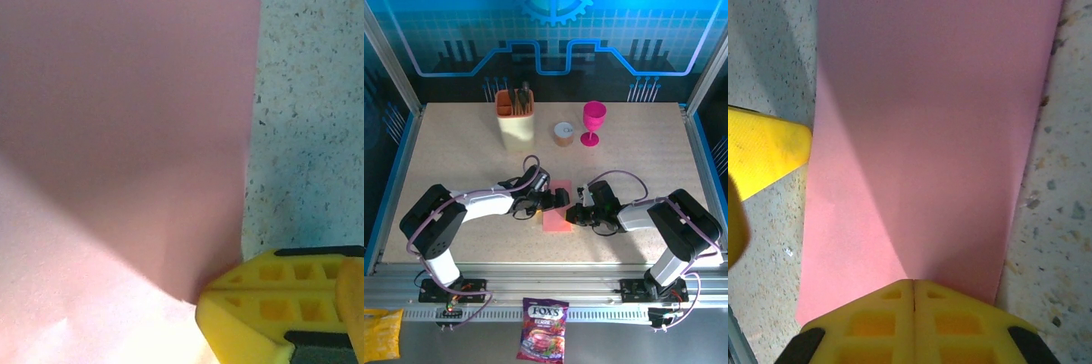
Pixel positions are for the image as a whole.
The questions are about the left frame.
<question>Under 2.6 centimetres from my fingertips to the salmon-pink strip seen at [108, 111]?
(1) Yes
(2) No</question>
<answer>2</answer>
